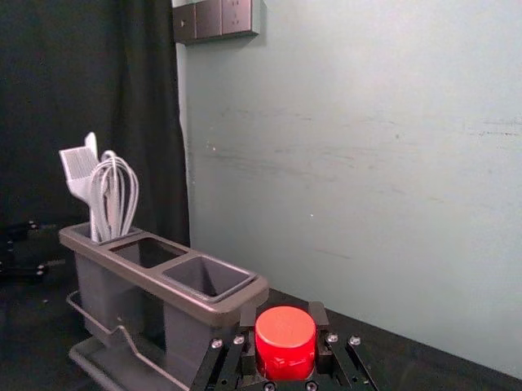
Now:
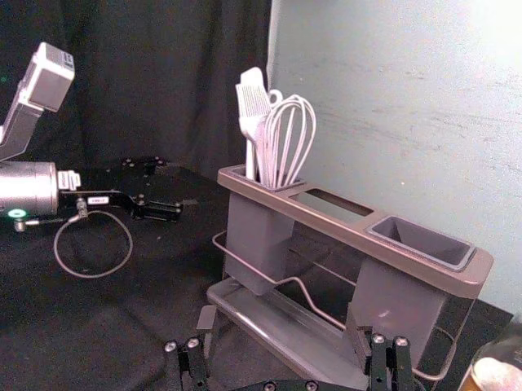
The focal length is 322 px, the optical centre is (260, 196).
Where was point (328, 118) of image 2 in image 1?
[239, 161]
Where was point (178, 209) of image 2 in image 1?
[39, 272]
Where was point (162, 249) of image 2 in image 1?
[44, 312]
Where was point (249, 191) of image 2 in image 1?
[80, 247]
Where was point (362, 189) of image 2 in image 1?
[279, 224]
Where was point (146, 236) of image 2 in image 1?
[30, 301]
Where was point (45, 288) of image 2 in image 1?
out of view
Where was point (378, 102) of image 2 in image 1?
[279, 142]
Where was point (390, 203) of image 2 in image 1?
[304, 235]
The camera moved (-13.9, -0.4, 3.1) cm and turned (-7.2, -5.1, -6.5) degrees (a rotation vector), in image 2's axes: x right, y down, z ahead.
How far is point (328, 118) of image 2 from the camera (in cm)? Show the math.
In image 1: (239, 161)
Lens distortion: small
With the camera's turn undone = (239, 161) rotated by (7.2, 5.1, 6.5) degrees = (274, 119)
Parallax in x = 274 - 328 = -54 px
Pixels from centre = 274 - 260 = 14 px
Depth = (focal length * move right - pixels from centre * move ahead) / parallax = (322 * (-13.9) - 14 * 3.1) / (-54) = (-4475.8 - 43.4) / (-54) = -4519.2 / (-54) = 83.7 cm
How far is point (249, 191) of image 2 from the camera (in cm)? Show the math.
In image 1: (80, 247)
Lens distortion: small
With the camera's turn undone = (80, 247) rotated by (7.2, 5.1, 6.5) degrees = (115, 187)
Parallax in x = 115 - 249 = -134 px
Pixels from centre = 115 - 260 = -145 px
Depth = (focal length * move right - pixels from centre * move ahead) / parallax = (322 * (-13.9) - (-145) * 3.1) / (-134) = (-4475.8 - (-449.5)) / (-134) = -4026.3 / (-134) = 30.0 cm
